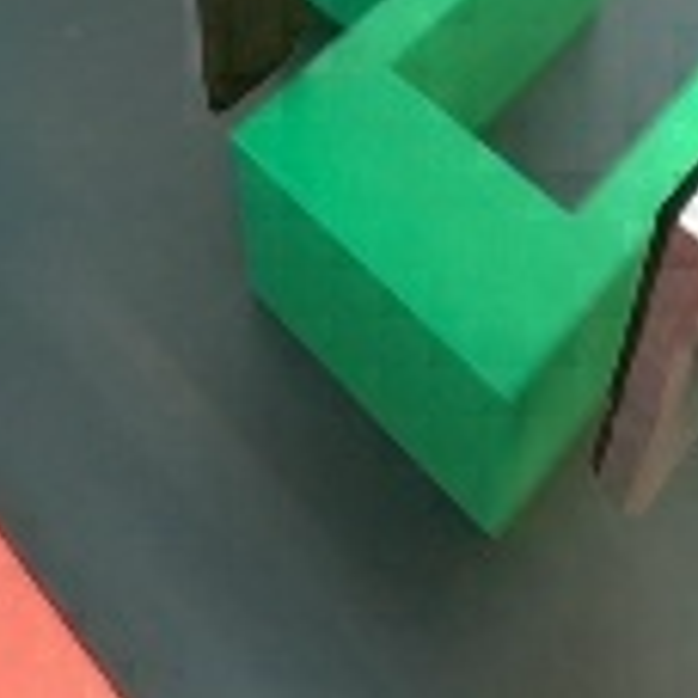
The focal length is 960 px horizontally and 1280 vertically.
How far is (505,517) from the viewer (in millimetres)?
157

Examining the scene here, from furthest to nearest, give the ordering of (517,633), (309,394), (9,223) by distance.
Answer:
(9,223), (309,394), (517,633)

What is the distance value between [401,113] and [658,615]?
75mm

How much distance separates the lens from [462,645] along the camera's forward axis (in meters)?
0.150

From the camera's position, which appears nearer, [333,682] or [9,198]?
[333,682]

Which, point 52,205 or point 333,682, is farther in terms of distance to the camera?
point 52,205

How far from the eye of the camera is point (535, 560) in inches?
6.17

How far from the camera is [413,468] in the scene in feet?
0.544

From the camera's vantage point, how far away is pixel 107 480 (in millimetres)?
167

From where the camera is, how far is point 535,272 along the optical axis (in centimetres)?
14.7

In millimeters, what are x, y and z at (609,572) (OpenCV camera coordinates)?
(43, 28, 155)

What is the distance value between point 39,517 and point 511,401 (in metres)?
0.083

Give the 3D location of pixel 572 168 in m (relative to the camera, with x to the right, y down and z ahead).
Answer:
(0.046, -0.028, 0.199)

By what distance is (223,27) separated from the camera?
0.560 ft

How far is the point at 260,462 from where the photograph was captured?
0.550 feet

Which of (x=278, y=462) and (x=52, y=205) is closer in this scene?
(x=278, y=462)

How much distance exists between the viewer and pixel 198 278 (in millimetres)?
188

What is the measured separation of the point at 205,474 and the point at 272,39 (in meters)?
0.057

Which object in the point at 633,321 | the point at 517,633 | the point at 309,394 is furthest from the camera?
the point at 309,394

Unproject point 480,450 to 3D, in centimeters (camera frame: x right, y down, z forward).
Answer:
(2.0, 1.2, 14.7)

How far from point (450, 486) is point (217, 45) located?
7.1 cm

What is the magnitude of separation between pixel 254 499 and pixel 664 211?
0.258 feet

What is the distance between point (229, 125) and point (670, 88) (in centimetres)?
9.6
